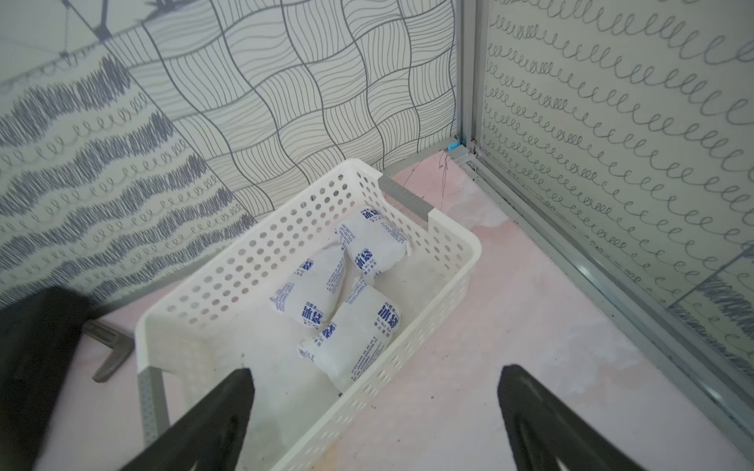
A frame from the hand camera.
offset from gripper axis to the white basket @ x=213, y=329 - left: 206 millimeters, then down: 168 millimeters
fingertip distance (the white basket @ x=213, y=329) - 323 millimeters
